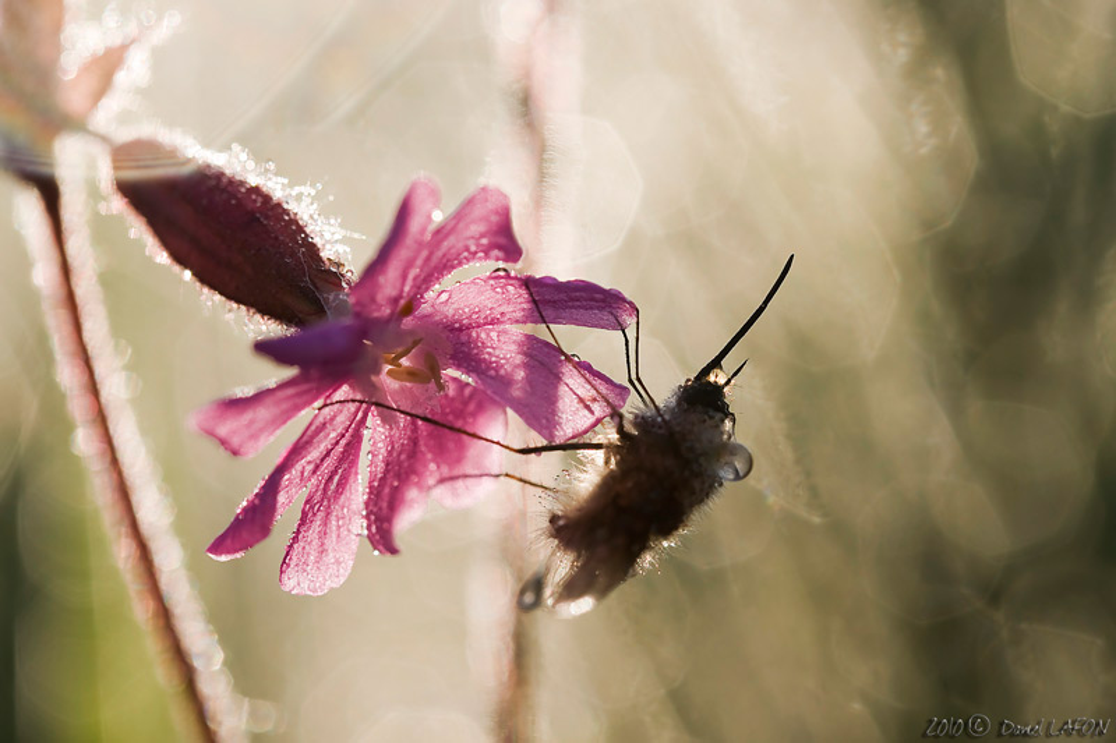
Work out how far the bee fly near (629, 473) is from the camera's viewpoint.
60 millimeters

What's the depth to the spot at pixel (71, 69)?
67 millimeters

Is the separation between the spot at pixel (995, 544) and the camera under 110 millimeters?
yes

